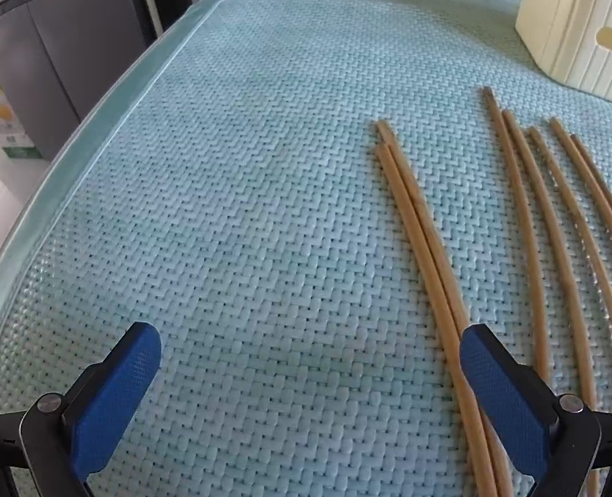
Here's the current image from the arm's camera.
How far away from the viewer does pixel <351, 452> sit (cm)? Answer in JSON. Answer: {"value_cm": 11.1}
At what distance from the camera does pixel <528, 351> appear (cm)? Answer in JSON. Answer: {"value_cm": 12.3}
I want to know how far pixel <528, 351> is from pixel <351, 452>. Use cm. Answer in JSON. Answer: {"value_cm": 8.1}
Need the closer of pixel <449, 305> and pixel <359, 447> to the camera. Answer in JSON. Answer: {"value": "pixel <359, 447>"}
What's the camera's distance to pixel <141, 468> (cm)? Answer in JSON. Answer: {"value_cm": 10.8}
Camera-wise, pixel <343, 202> or pixel <177, 386>, which is closer? Answer in JSON. Answer: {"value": "pixel <177, 386>"}
What distance is there between pixel <359, 447> and pixel <449, 305> (cm)? Answer in JSON. Answer: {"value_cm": 6.6}
